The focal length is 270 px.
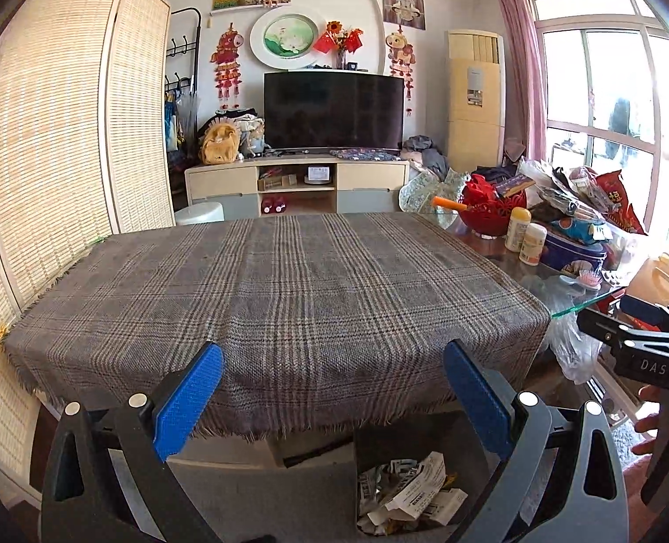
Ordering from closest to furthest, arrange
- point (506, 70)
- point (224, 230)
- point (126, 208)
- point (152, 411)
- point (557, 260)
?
point (152, 411) → point (557, 260) → point (224, 230) → point (126, 208) → point (506, 70)

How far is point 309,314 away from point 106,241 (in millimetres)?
709

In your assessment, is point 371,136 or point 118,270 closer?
point 118,270

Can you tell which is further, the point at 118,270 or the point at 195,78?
the point at 195,78

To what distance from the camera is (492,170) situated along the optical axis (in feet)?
5.115

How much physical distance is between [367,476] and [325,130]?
2.032 metres

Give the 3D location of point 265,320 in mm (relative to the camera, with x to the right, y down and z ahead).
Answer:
(-87, 61, 330)

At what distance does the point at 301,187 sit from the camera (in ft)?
5.586

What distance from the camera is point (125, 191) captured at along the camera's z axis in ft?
2.523

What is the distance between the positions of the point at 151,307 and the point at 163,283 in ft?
0.243

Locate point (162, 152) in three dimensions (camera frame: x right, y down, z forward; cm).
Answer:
(-82.3, -56.3, 101.1)

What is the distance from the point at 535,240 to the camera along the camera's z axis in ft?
1.499

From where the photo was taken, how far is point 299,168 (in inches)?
68.60

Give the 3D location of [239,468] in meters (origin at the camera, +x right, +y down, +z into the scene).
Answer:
(-0.195, 0.405, 0.422)

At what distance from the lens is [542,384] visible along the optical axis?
557mm

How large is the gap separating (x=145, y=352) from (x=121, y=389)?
7.0 centimetres

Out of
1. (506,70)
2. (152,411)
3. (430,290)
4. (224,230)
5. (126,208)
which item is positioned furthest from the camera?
(506,70)

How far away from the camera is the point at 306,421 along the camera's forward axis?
30.9cm

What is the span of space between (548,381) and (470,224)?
526 millimetres

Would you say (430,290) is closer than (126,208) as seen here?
Yes

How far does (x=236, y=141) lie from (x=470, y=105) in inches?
67.50

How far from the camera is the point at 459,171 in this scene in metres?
1.816

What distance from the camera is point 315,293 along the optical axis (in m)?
0.385
